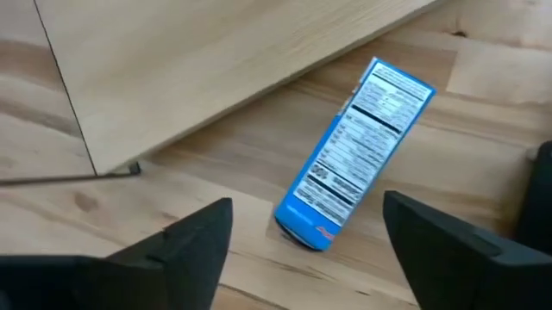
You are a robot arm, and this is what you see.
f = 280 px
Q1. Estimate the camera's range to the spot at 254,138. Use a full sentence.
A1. The range from the camera to the spot at 254,138 is 0.265 m.

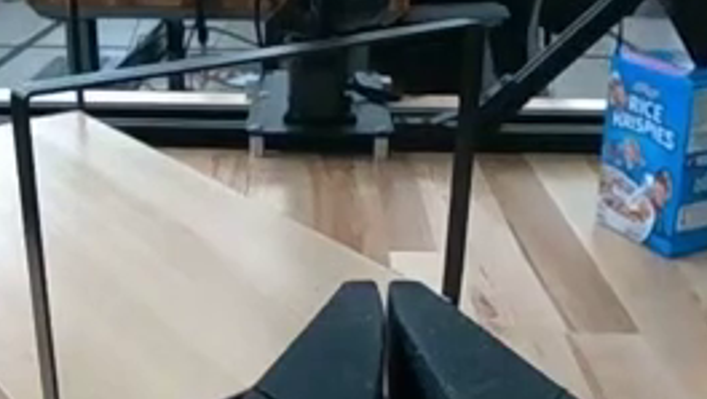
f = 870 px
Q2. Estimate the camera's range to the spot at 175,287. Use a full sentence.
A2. The range from the camera to the spot at 175,287 is 0.425 m.

